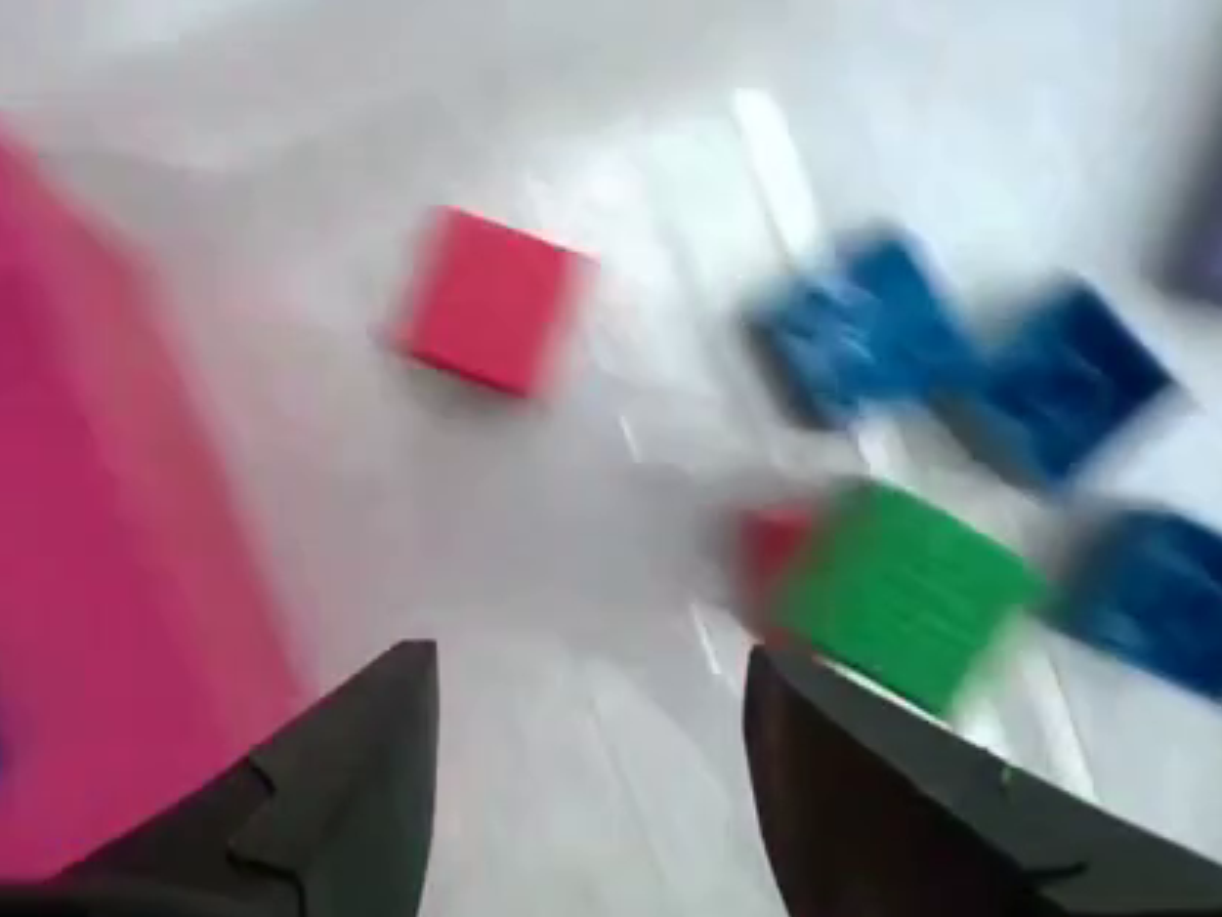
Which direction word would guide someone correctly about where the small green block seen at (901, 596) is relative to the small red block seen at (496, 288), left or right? right
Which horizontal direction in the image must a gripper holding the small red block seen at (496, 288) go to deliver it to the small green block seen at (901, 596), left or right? right
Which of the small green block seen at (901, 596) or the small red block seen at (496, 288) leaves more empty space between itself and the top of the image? the small green block
